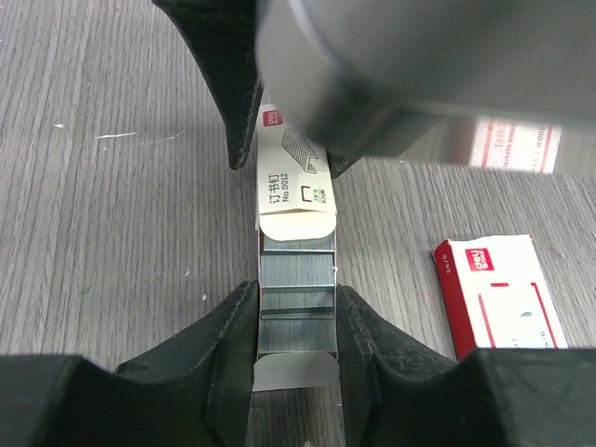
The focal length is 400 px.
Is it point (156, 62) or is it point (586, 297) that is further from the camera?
point (156, 62)

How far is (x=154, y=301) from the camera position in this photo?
0.492 ft

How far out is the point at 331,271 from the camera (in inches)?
5.64

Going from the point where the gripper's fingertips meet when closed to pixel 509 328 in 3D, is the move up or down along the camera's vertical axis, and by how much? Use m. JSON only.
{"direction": "down", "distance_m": 0.020}

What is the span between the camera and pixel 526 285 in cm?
15.4

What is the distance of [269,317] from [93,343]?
63mm

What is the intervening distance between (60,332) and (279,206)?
0.292 feet

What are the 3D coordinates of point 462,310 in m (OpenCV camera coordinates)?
(0.063, 0.033, 0.151)

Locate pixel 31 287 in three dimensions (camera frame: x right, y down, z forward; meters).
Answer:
(-0.097, 0.023, 0.146)

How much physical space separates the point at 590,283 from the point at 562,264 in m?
0.015

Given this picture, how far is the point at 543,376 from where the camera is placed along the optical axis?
1.23 inches

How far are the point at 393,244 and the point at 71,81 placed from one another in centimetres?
16.6

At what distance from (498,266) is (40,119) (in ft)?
0.667

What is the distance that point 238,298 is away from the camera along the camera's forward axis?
0.107 meters

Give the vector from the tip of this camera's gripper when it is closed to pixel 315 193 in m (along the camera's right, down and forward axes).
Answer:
(0.007, -0.030, 0.001)

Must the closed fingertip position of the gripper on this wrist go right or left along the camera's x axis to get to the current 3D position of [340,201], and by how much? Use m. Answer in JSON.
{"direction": "right", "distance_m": 0.019}

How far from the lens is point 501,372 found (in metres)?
0.032

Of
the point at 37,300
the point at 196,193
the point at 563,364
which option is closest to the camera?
the point at 563,364

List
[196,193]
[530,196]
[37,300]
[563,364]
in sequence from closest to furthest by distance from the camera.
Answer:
1. [563,364]
2. [37,300]
3. [196,193]
4. [530,196]

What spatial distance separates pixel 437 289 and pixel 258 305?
7.8 centimetres

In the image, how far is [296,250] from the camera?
145mm

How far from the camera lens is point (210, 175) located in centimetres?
17.6

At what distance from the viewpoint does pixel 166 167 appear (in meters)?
0.175

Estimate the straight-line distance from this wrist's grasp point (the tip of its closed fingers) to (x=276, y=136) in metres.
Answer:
0.056

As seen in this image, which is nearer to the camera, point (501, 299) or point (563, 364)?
point (563, 364)

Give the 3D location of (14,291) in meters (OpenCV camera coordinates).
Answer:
(-0.103, 0.024, 0.145)

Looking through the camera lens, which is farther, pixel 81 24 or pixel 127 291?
pixel 81 24
